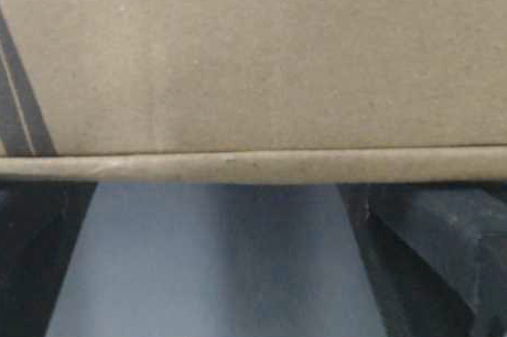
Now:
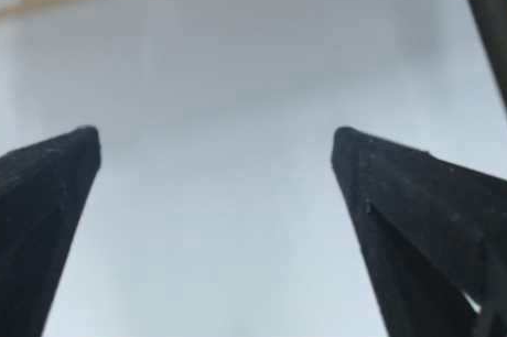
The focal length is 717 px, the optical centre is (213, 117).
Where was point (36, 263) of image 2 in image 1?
on the gripper
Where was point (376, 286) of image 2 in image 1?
on the gripper
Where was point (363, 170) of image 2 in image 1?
on the gripper
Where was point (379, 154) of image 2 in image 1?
on the gripper
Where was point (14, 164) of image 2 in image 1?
on the gripper
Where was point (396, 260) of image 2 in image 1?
on the gripper
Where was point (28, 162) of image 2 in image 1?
on the gripper
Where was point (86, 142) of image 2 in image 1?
on the gripper
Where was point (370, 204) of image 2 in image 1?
on the gripper
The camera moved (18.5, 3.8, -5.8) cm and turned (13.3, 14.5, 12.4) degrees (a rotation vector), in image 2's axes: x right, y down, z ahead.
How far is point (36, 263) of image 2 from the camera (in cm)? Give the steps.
Same point in image 1: it moves with the camera, so can't triangulate
Estimated depth: about 12.7 cm
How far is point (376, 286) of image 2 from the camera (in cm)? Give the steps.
Same point in image 1: it moves with the camera, so can't triangulate
Estimated depth: about 13.0 cm
